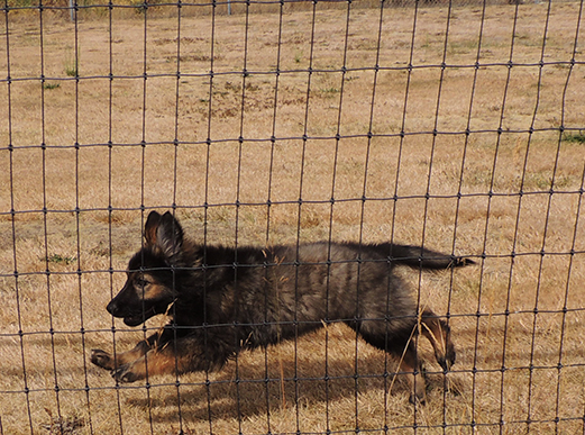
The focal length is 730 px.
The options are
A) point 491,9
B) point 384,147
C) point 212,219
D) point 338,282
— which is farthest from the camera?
point 491,9

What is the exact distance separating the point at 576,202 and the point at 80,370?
17.8ft

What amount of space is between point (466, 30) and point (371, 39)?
2.86 metres

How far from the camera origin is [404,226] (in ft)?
23.7

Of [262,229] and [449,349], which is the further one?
[262,229]

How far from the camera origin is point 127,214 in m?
7.84

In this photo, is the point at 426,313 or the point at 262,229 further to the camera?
the point at 262,229

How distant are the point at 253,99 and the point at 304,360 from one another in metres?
9.96

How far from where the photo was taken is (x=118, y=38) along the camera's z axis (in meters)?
19.9

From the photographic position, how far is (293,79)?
16811 millimetres

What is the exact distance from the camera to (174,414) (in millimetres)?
4345

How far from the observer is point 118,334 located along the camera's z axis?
17.0 ft

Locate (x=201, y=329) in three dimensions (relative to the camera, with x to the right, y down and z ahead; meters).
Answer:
(-0.54, 0.66, 4.32)

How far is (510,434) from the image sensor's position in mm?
3660

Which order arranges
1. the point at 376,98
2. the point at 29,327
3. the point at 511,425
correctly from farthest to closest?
the point at 376,98, the point at 29,327, the point at 511,425

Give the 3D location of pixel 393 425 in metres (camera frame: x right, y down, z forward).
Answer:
(0.57, 1.17, 4.14)

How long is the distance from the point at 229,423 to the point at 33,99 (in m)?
12.2

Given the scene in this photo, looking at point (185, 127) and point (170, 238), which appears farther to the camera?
point (185, 127)

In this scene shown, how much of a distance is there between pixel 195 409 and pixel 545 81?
42.9ft

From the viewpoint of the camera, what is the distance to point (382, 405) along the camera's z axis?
4304 mm

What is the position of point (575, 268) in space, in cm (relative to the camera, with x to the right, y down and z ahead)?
(236, 42, 611)

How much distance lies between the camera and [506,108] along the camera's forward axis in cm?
1339

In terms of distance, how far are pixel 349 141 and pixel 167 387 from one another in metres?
7.14
